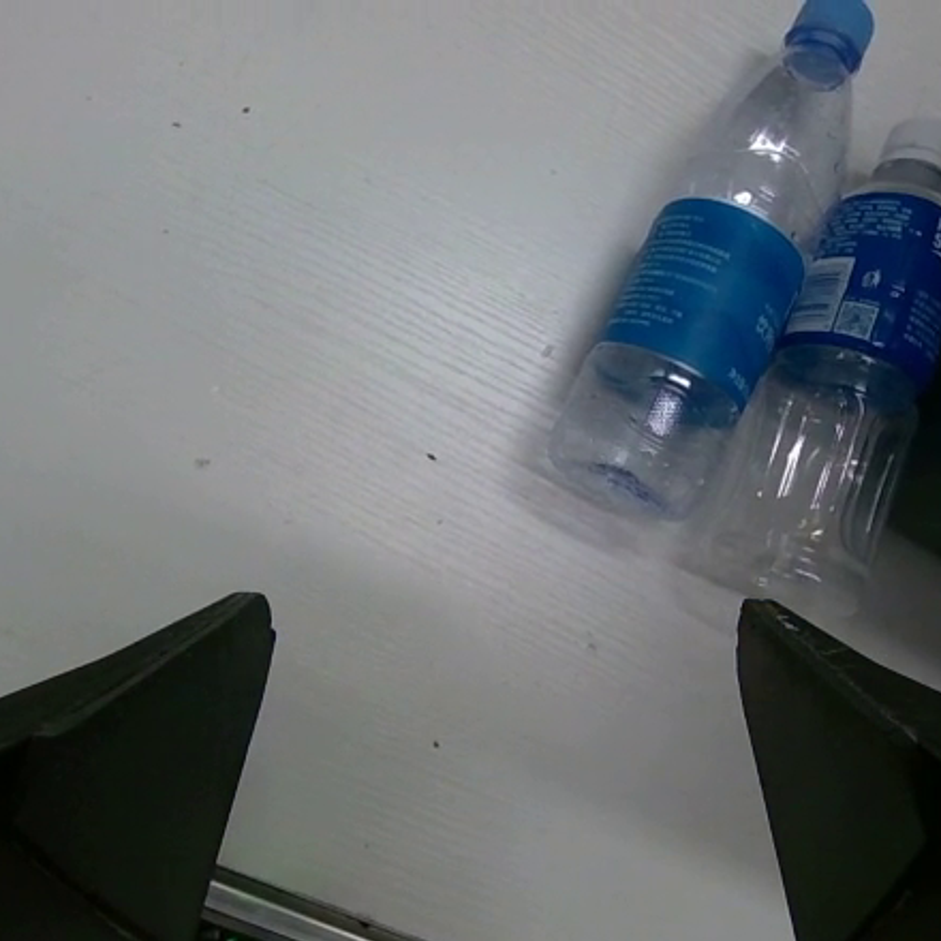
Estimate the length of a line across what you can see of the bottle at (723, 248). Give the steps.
Actual span ≈ 5.9 cm
Opposite edges: (658, 216), (799, 286)
Span in pixels = √((799 - 658)² + (286 - 216)²) = 157 px
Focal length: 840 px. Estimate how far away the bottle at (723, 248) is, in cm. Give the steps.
Distance from the camera = focal length · actual span / span in pixels = 840 · 5.9 / 157 = 31.6 cm
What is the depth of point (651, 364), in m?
0.297
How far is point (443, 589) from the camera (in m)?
0.334
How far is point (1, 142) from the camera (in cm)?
30.3
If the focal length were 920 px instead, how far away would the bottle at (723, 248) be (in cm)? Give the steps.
Distance from the camera = focal length · actual span / span in pixels = 920 · 5.9 / 157 = 34.6 cm
